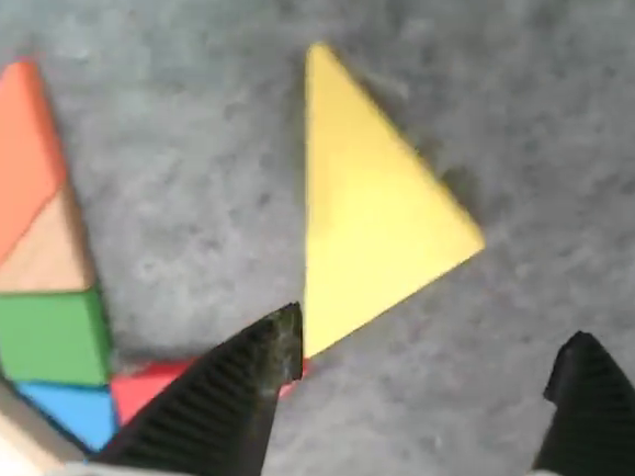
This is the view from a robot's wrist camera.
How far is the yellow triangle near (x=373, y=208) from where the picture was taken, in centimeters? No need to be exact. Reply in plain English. The estimated depth of the yellow triangle near (x=373, y=208) from the camera is 14 cm.
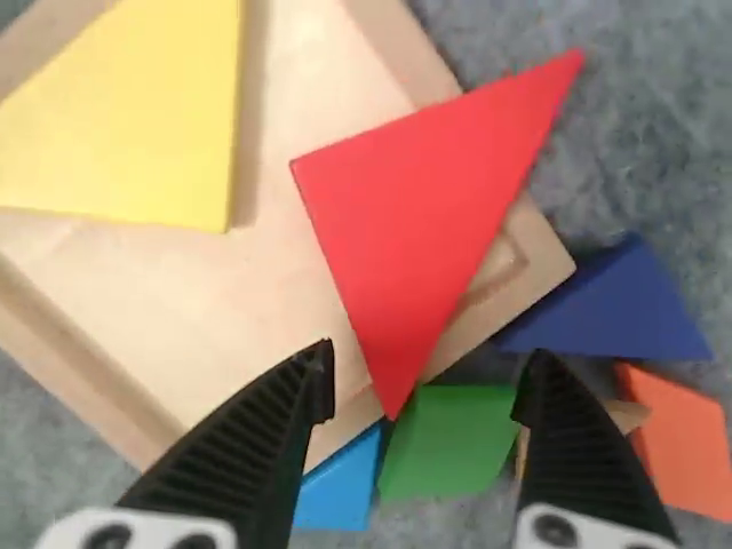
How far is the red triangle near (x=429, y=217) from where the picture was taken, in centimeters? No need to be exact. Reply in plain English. The estimated depth of the red triangle near (x=429, y=217) from the camera is 13 cm.
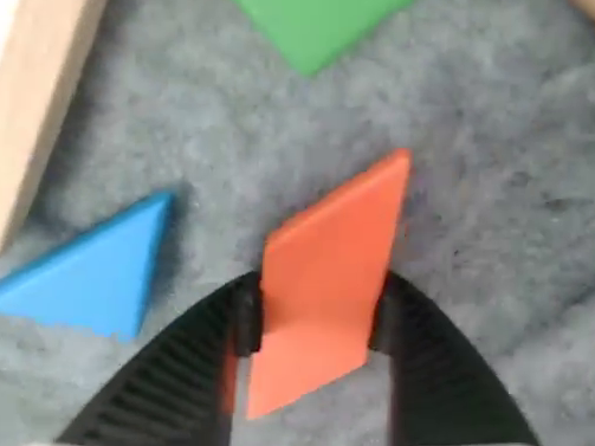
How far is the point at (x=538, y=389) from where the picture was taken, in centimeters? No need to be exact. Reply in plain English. The estimated depth of the point at (x=538, y=389) from the camera is 13 cm.
